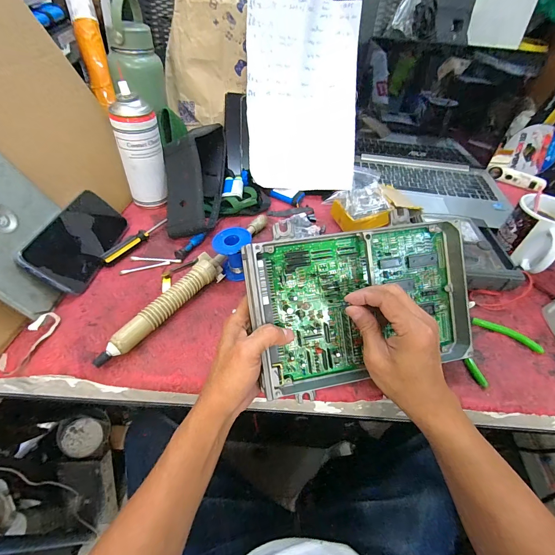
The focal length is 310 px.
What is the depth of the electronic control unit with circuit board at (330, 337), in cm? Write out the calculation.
Opposite edges: (250, 323), (468, 291)
True size across the line of sight ~ 24.2 cm
Size in the image = sqrt((468 - 250)**2 + (323 - 291)**2) = 220 px
Depth = focal length * true size / size in the image = 310 * 24.2 / 220 = 34.1 cm
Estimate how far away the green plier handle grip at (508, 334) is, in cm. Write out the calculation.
Opposite edges: (472, 318), (544, 350)
True size across the line of sight ~ 10.8 cm
Size in the image = sqrt((544 - 472)**2 + (350 - 318)**2) = 79 px
Depth = focal length * true size / size in the image = 310 * 10.8 / 79 = 42.4 cm
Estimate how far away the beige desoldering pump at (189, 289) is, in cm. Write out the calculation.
Opposite edges: (97, 367), (264, 215)
True size across the line of sight ~ 31.3 cm
Size in the image = sqrt((264 - 97)**2 + (367 - 215)**2) = 226 px
Depth = focal length * true size / size in the image = 310 * 31.3 / 226 = 42.9 cm
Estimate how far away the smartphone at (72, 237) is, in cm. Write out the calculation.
Opposite edges: (103, 200), (42, 281)
True size across the line of sight ~ 14.3 cm
Size in the image = sqrt((103 - 42)**2 + (281 - 200)**2) = 101 px
Depth = focal length * true size / size in the image = 310 * 14.3 / 101 = 43.9 cm
